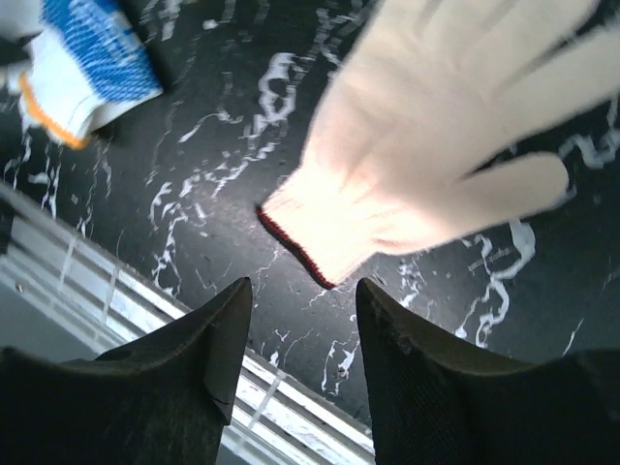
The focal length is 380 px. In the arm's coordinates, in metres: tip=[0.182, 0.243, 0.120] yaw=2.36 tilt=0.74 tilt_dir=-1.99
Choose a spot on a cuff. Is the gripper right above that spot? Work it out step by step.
Cuff: pixel (308, 217)
Going straight down, the gripper lands at: (354, 241)
Offset right in the picture ≈ -0.030 m
Offset up in the picture ≈ 0.014 m
Picture right, in the arm's axes = (cos(yaw), sin(yaw)) = (cos(2.36), sin(2.36)) = (-0.710, 0.704)
Picture up, in the arm's axes = (-sin(yaw), cos(yaw)) = (-0.704, -0.710)
Move = offset right × picture right + offset up × picture up = -0.030 × (-0.710, 0.704) + 0.014 × (-0.704, -0.710) = (0.011, -0.031) m
Target = tip + move = (0.182, 0.243) + (0.011, -0.031) = (0.193, 0.212) m
Length of the move = √(0.011² + (-0.031)²) = 0.033 m
Lined up (within 0.02 m)? 0.033 ≥ 0.02, so no
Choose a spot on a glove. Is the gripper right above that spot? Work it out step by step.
Glove: pixel (444, 82)
Going straight down, the gripper lands at: (354, 241)
Offset right in the picture ≈ 0.048 m
Offset up in the picture ≈ 0.092 m
Picture right, in the arm's axes = (cos(yaw), sin(yaw)) = (cos(2.36), sin(2.36)) = (-0.710, 0.704)
Picture up, in the arm's axes = (-sin(yaw), cos(yaw)) = (-0.704, -0.710)
Move = offset right × picture right + offset up × picture up = 0.048 × (-0.710, 0.704) + 0.092 × (-0.704, -0.710) = (-0.099, -0.032) m
Target = tip + move = (0.182, 0.243) + (-0.099, -0.032) = (0.083, 0.211) m
Length of the move = √((-0.099)² + (-0.032)²) = 0.104 m
Lined up (within 0.02 m)? 0.104 ≥ 0.02, so no
